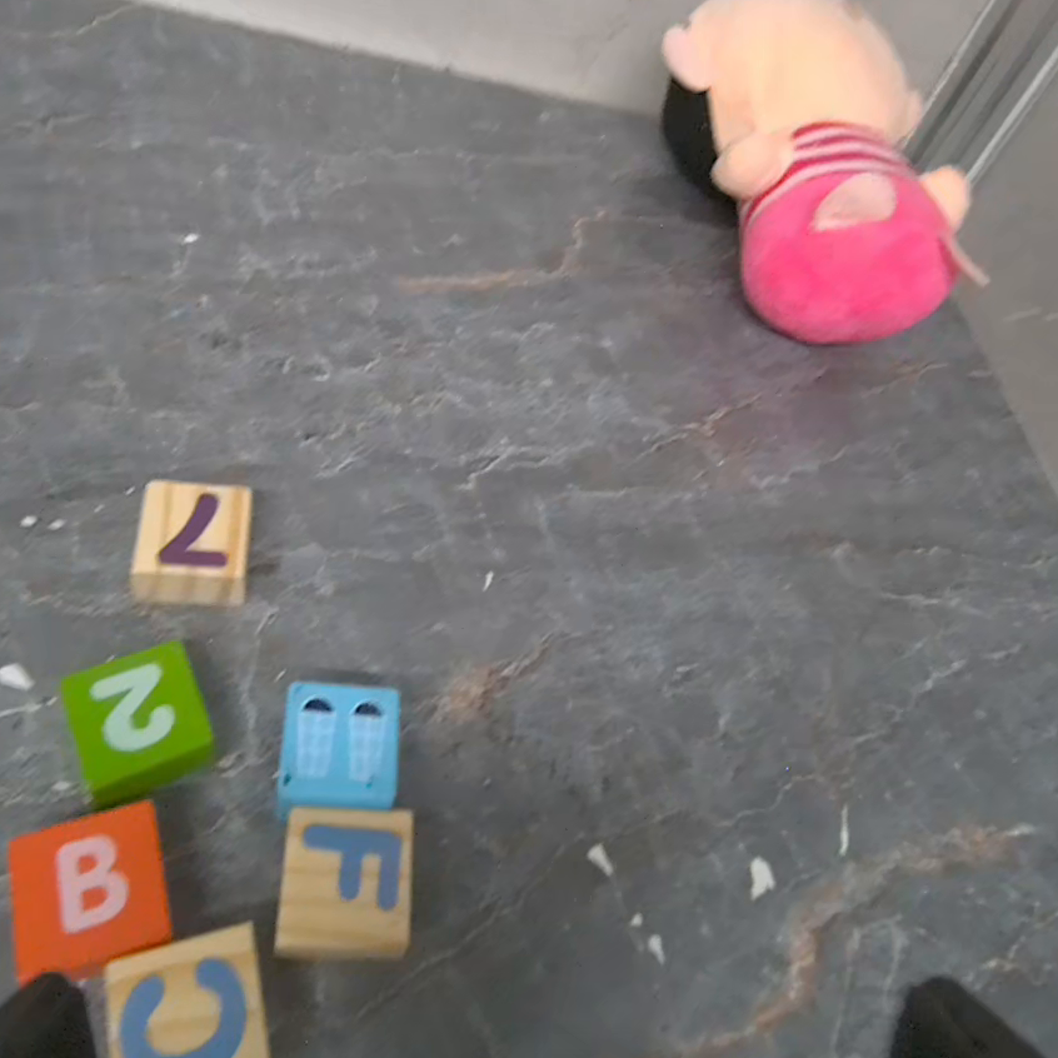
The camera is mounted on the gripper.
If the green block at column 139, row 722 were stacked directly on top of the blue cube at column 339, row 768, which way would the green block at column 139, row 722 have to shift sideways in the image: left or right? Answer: right
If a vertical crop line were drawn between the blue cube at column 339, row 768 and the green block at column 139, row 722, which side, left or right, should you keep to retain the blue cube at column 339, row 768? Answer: right
